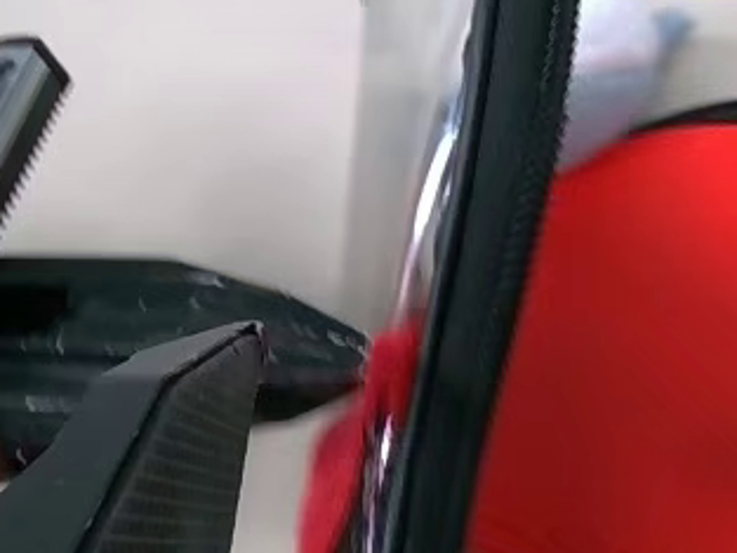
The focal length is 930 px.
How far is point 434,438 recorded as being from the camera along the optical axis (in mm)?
91

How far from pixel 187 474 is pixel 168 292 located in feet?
0.278

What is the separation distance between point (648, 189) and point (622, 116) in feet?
0.073

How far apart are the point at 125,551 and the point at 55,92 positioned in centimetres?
14.6

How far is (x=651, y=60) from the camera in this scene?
257 millimetres

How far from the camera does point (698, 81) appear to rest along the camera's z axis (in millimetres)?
300

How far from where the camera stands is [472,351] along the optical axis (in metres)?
0.090

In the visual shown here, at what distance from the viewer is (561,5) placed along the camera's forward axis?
91 millimetres

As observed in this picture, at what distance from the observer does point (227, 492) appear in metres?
0.094

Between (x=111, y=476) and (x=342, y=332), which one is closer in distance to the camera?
(x=111, y=476)

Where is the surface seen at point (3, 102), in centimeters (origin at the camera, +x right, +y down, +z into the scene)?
(-6.9, -3.3, 18.3)

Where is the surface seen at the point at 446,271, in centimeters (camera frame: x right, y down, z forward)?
(0.8, 0.0, 9.1)

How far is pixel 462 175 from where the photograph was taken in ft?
0.299

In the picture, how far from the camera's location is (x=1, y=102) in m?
0.183

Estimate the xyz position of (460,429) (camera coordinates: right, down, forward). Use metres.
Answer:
(0.009, 0.015, 0.090)

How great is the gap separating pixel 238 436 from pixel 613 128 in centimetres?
19.3

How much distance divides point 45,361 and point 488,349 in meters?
0.096

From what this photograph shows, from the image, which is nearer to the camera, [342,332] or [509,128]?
[509,128]

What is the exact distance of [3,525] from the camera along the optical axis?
6.9 cm

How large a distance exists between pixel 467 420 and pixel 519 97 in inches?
1.27
